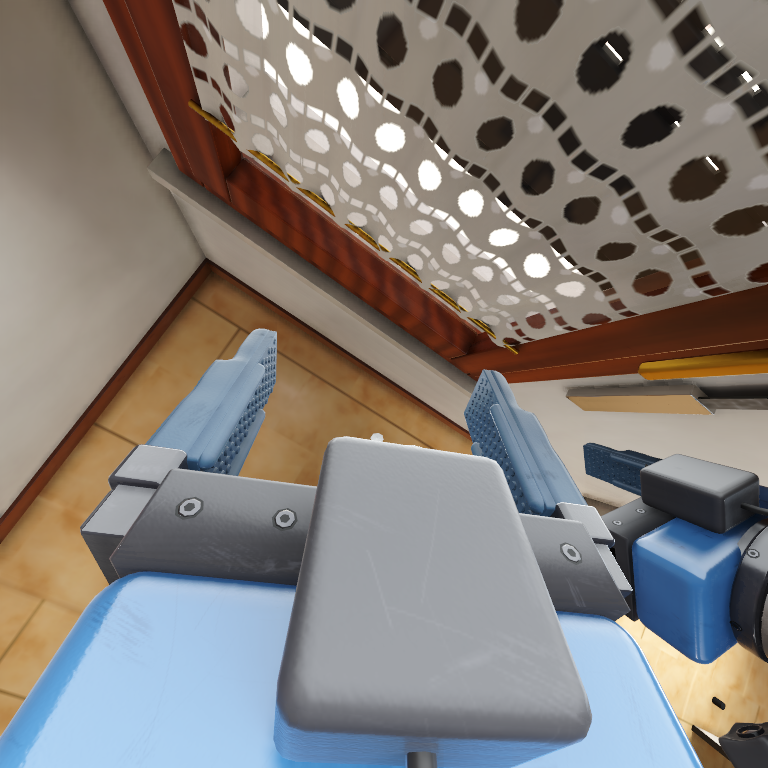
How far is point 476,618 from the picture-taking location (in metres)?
0.037

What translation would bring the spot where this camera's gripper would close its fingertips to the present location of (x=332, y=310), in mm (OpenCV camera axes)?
(-136, -194, 733)

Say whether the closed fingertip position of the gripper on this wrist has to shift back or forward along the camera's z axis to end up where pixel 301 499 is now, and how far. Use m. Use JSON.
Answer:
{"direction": "back", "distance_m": 0.089}

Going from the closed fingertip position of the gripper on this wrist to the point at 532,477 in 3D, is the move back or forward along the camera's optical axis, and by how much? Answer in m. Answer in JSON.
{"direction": "back", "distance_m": 0.055}

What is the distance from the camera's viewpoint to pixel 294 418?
1.220 m

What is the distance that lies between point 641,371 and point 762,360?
0.265 ft

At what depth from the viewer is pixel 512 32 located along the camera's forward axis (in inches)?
6.91

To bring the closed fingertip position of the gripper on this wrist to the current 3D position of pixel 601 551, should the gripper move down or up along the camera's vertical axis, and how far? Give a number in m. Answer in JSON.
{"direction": "down", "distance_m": 0.048}

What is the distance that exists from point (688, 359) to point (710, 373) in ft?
0.058

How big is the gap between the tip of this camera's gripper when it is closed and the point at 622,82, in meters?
0.199

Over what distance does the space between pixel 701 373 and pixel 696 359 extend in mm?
12

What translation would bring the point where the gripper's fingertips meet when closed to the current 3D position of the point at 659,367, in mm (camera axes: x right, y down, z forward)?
(246, -10, 133)

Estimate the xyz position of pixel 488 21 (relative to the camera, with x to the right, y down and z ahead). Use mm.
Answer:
(57, -198, 181)

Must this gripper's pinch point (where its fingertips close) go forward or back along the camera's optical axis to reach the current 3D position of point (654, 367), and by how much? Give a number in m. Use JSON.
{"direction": "forward", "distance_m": 0.137}

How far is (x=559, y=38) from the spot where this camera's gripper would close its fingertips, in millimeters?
195

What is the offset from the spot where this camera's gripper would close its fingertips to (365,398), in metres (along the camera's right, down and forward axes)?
(-0.070, 0.061, 1.144)

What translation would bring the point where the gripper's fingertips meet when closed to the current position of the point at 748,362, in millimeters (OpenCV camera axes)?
(262, -11, 77)

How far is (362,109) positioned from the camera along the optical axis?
0.856 feet

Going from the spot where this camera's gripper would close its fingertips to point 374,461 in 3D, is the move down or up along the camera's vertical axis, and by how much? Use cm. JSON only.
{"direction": "down", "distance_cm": 1.6}

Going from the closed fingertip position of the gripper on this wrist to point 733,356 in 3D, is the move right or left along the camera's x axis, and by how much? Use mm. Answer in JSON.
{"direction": "right", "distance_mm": 262}
